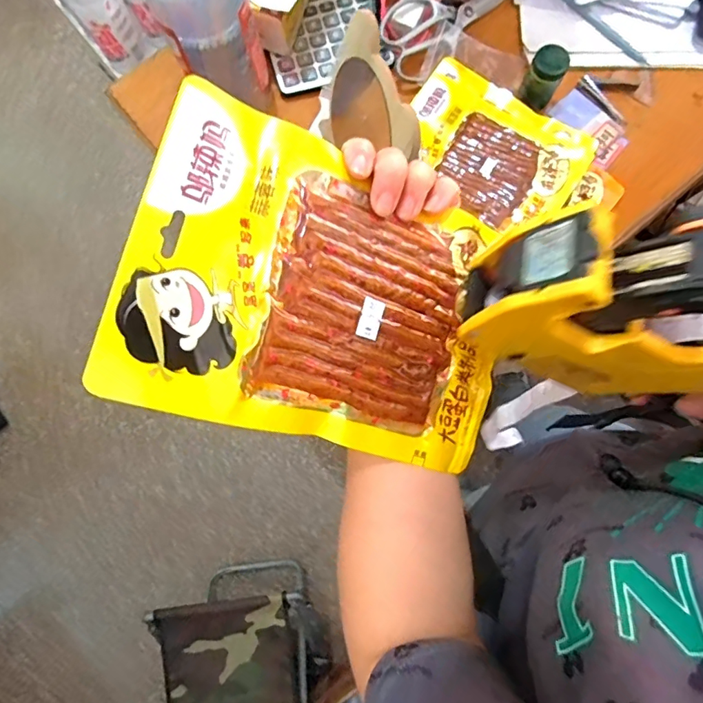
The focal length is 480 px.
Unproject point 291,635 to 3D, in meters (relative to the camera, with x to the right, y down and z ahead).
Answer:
(-0.117, 0.551, 0.933)

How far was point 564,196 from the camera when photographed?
1.817 feet

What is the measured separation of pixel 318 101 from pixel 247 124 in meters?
0.422

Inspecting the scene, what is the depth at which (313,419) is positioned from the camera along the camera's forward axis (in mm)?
260

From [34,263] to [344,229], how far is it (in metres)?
1.477

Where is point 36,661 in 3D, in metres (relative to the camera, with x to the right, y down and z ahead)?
(-0.764, 0.753, 1.165)

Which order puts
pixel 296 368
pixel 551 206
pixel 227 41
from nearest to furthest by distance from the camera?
1. pixel 296 368
2. pixel 227 41
3. pixel 551 206

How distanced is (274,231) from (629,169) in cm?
53.2

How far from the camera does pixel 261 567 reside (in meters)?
1.207

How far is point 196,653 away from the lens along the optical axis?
3.065 feet

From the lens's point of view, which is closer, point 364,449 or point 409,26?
point 364,449

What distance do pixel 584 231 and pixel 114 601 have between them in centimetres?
138.6

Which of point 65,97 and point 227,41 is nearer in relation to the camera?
point 227,41

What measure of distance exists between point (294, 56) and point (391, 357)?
518mm

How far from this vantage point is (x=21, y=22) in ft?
4.984

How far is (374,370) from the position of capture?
267 mm

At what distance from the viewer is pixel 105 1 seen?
60.5cm

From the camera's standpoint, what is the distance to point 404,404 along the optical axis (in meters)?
0.274

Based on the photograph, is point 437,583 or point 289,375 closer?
point 289,375

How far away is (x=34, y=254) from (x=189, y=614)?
110.7 centimetres

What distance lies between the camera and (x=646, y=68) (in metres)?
0.612

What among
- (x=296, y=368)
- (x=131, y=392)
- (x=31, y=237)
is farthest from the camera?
(x=31, y=237)

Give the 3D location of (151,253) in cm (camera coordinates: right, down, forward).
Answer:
(-9.4, -4.6, 22.5)
